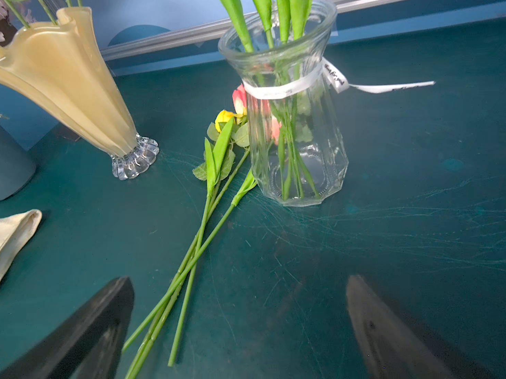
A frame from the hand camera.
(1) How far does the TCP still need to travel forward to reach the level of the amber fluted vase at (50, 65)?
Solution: Estimated 23 centimetres.
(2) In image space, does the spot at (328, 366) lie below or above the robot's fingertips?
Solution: In the image, the spot at (328, 366) is below the robot's fingertips.
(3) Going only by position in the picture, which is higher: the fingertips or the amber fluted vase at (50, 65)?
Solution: The amber fluted vase at (50, 65) is higher in the picture.
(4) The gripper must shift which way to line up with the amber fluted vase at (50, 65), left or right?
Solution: The amber fluted vase at (50, 65)? left.
